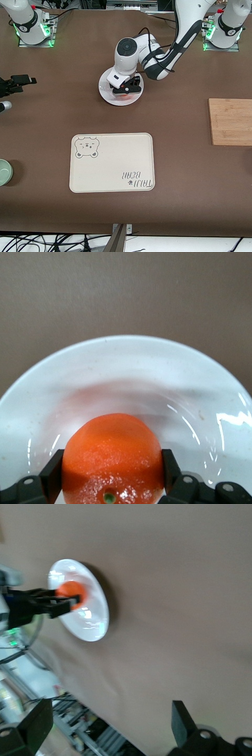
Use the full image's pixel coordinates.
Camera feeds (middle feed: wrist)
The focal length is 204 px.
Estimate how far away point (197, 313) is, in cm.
16.5
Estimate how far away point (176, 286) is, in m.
0.161
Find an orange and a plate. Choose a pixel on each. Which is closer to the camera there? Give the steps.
Orange: pixel (111, 453), depth ≈ 12.3 cm
Plate: pixel (130, 373), depth ≈ 15.2 cm
Compare the depths: 12.3 < 15.2
Answer: orange
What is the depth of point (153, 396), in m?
0.164
